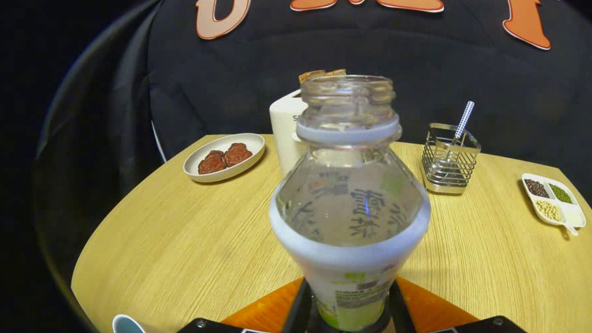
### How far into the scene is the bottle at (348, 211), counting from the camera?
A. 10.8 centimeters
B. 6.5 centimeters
B.

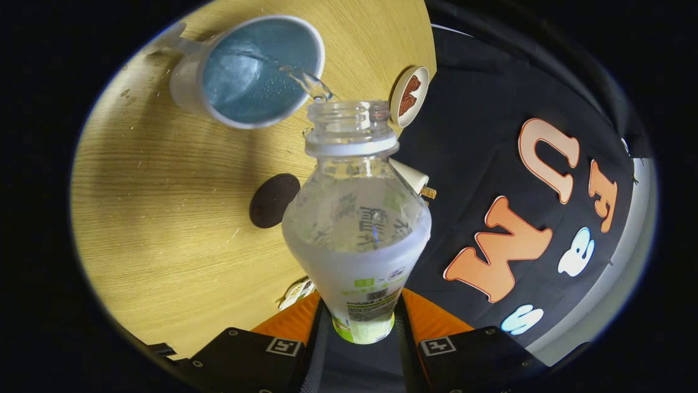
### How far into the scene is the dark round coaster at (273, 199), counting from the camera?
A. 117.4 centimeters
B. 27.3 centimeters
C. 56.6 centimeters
B.

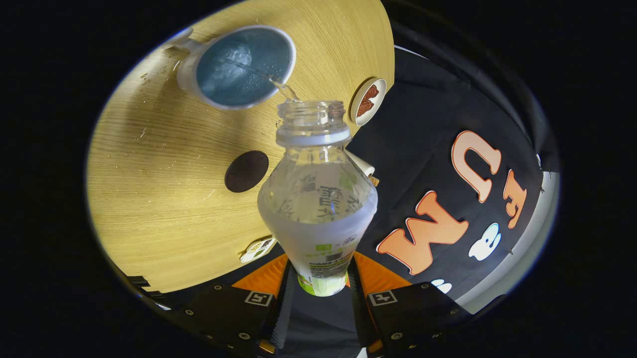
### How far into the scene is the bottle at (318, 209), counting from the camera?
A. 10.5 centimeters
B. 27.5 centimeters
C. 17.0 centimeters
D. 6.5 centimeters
D.

